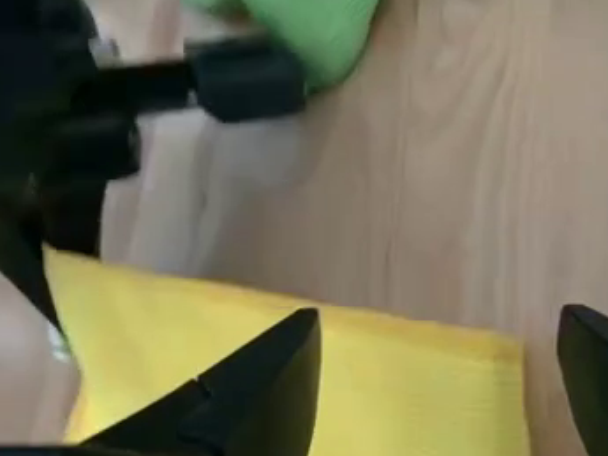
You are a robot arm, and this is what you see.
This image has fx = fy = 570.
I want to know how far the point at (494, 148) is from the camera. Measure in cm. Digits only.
15.9
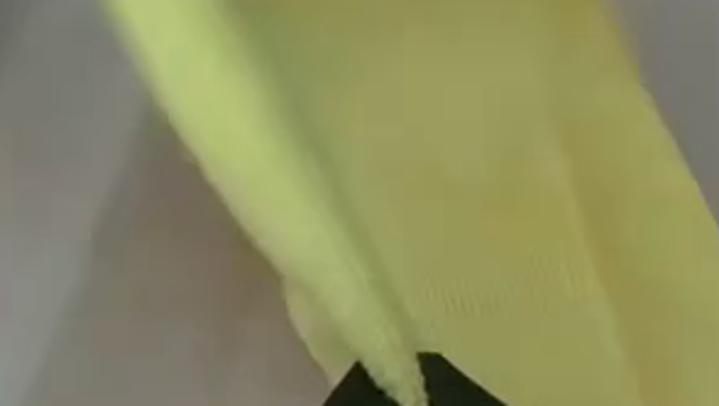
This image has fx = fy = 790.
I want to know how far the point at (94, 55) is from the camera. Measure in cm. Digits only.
23.5
